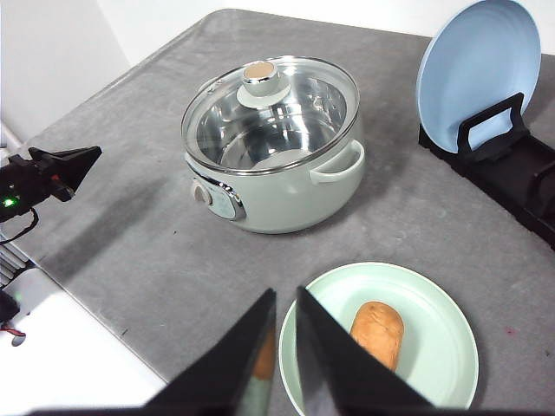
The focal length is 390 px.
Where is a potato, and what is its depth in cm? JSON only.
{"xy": [377, 333], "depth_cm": 38.9}
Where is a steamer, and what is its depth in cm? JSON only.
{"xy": [277, 195], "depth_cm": 46.6}
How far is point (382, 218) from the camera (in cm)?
53.7
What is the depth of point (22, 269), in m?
0.61
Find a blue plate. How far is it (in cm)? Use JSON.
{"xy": [477, 69], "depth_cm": 53.8}
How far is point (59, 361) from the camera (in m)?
0.49
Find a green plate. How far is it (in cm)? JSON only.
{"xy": [442, 360], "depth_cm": 40.4}
